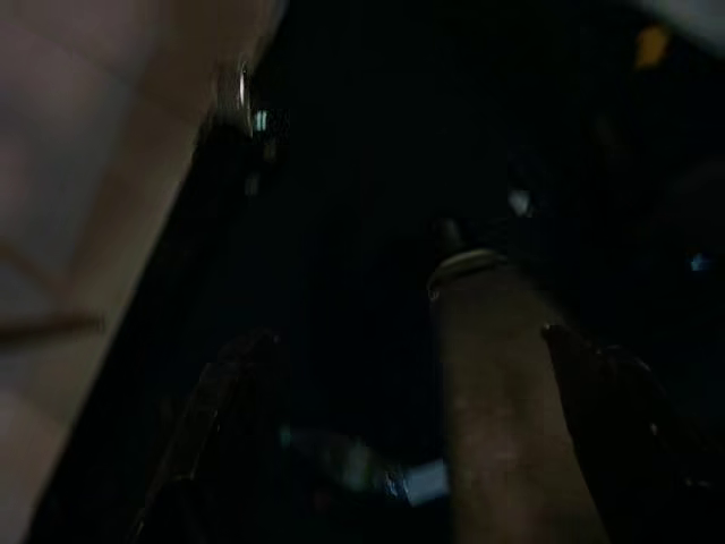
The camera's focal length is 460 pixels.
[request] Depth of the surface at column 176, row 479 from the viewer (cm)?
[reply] 6.6 centimeters
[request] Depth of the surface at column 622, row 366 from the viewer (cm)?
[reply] 8.4 centimeters
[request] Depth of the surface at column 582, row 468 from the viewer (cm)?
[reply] 9.3 centimeters
